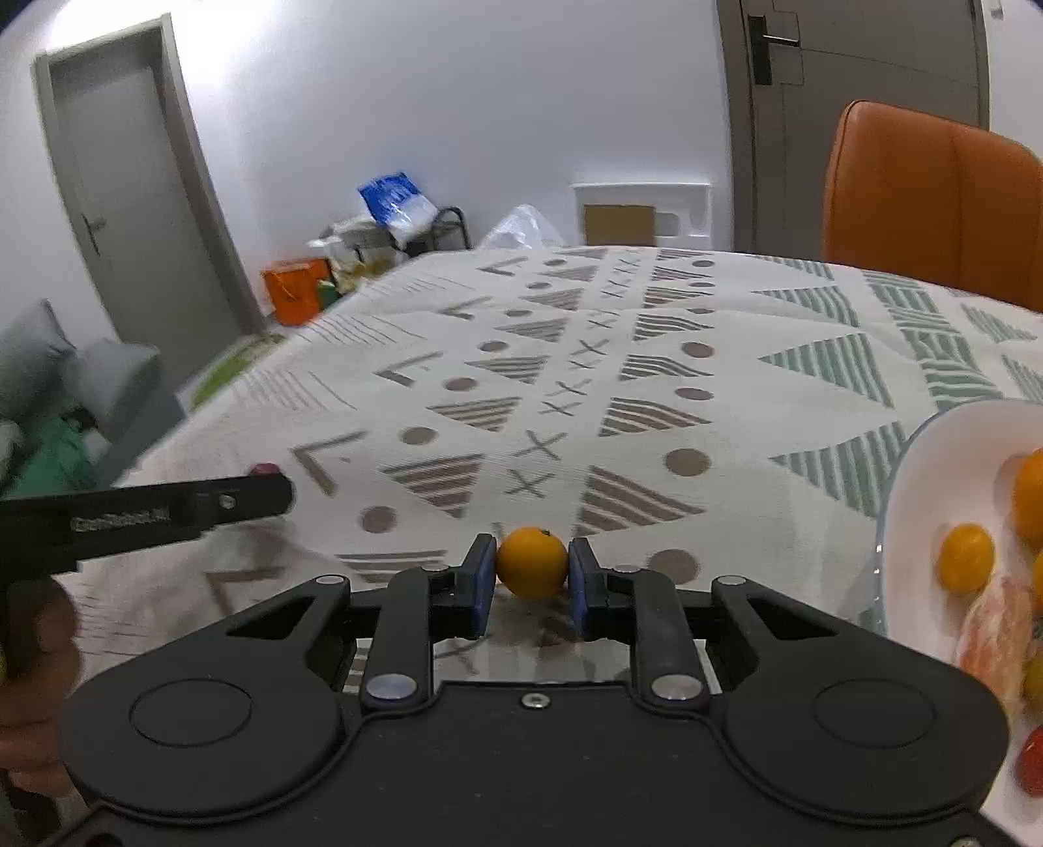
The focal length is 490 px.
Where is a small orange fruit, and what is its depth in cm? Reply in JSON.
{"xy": [532, 561], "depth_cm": 12.5}
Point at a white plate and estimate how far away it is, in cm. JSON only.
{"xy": [925, 470], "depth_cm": 12.8}
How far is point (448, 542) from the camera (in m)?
0.190
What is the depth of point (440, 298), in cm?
38.0
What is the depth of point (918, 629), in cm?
10.1
